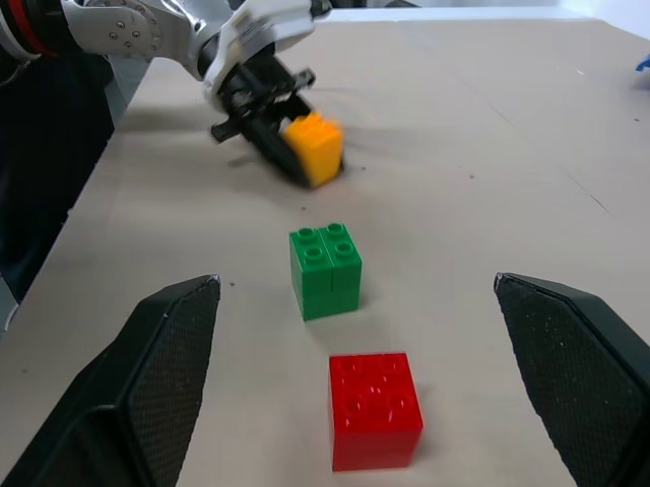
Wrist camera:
Relative to the camera, pixel (285, 317) sits at a depth of 208 mm.
Pixel (230, 144) has a depth from the camera of 331 mm.
The camera sees pixel (222, 190) at a depth of 287 mm.
In this image, the depth of pixel (275, 279) is roughly 227 mm.
The distance from the camera to pixel (266, 218) is 265 mm.
The distance from the camera to pixel (291, 240) is 207 mm.
